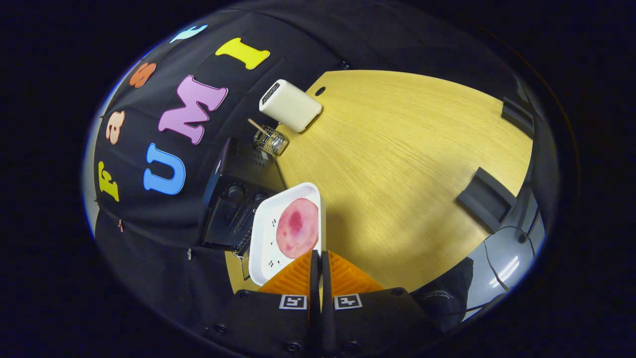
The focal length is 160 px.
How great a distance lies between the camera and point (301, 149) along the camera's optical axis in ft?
1.539

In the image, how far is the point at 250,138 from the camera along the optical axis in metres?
0.773

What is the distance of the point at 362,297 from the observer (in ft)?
0.210

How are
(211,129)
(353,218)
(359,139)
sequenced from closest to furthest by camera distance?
(353,218) → (359,139) → (211,129)

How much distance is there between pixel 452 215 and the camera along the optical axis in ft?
0.526

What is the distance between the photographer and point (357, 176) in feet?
0.976

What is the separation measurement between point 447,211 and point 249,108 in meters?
0.881

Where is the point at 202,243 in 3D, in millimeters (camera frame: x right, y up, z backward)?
(-370, -207, -373)

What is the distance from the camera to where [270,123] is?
775 millimetres

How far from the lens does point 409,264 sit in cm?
17.9

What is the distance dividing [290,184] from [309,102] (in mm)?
272

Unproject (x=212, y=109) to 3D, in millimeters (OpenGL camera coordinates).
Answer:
(-538, 432, -579)

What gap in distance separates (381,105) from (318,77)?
662 mm

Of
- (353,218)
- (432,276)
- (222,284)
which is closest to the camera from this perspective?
(432,276)

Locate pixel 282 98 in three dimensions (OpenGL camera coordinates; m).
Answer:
(-0.102, 0.259, -0.356)

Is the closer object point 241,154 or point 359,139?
point 359,139

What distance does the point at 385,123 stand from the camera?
285 mm

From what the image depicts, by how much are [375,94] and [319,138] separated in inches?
8.08

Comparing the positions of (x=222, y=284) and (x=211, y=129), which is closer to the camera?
(x=211, y=129)

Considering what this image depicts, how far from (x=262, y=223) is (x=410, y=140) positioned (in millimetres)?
297

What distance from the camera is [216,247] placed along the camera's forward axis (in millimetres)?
410

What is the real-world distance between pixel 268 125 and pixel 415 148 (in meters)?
0.760

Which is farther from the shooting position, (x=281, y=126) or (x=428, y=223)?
(x=281, y=126)
